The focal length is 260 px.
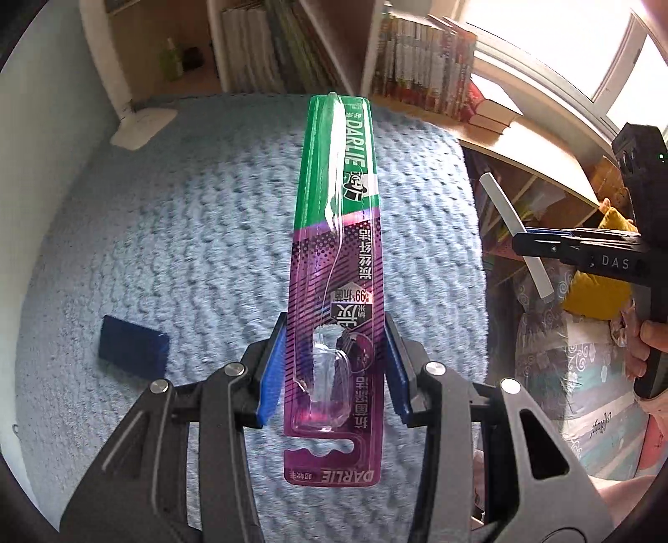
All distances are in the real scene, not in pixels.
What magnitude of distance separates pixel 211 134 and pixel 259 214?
0.18 metres

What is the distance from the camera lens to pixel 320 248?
0.354 feet

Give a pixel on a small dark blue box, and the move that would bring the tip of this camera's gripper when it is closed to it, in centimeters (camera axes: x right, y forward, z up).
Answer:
[133, 351], offset (-19.8, 5.5, -5.2)

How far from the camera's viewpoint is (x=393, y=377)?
0.08m

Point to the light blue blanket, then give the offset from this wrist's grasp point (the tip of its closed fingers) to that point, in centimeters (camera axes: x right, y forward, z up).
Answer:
(166, 230), offset (-19.4, 12.1, 7.3)

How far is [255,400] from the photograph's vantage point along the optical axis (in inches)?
2.52

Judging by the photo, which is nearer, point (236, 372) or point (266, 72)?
point (236, 372)

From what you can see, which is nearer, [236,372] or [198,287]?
[236,372]

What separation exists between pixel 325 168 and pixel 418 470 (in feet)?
0.83

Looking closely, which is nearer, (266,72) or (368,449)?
(368,449)

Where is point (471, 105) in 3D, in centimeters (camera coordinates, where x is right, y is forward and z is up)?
(27.5, 39.2, 31.7)

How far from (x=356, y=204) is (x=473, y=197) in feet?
1.91

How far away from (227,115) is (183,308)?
31.3cm

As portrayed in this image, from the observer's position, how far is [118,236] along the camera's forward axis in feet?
0.80

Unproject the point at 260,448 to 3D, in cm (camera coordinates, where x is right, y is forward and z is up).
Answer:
(-6.3, 17.1, -15.8)

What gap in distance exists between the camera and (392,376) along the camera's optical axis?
8.2 cm

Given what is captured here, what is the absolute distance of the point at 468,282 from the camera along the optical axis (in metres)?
0.25

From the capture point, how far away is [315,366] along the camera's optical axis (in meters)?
0.09

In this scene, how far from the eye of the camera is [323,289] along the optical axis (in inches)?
4.04
